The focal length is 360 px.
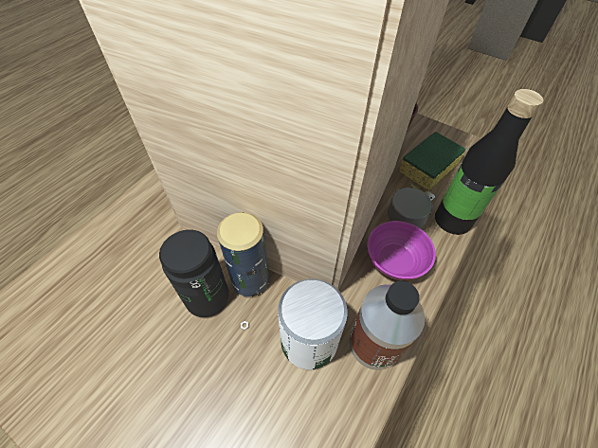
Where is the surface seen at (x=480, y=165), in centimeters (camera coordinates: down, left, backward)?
(-7.5, -23.2, -46.0)

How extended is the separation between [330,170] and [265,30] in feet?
0.394

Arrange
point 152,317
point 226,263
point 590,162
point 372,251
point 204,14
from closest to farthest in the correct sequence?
point 204,14, point 226,263, point 152,317, point 372,251, point 590,162

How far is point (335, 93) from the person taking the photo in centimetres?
25.1

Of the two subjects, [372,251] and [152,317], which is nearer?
[152,317]

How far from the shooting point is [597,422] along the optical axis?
100.4 centimetres

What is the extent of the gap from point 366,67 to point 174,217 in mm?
441

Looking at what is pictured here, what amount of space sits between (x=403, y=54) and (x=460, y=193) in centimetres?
30.5

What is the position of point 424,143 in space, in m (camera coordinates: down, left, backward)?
(-0.143, -0.223, -0.640)

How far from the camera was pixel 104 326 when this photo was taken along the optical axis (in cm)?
47.7

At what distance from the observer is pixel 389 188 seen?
625 millimetres

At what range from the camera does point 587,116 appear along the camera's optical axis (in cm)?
179.3

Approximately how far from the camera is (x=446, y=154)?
2.045 ft

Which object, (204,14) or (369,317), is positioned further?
(369,317)

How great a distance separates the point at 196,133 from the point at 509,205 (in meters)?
1.455

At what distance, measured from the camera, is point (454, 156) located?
2.037 feet

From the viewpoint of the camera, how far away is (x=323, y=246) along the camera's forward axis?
41.2cm
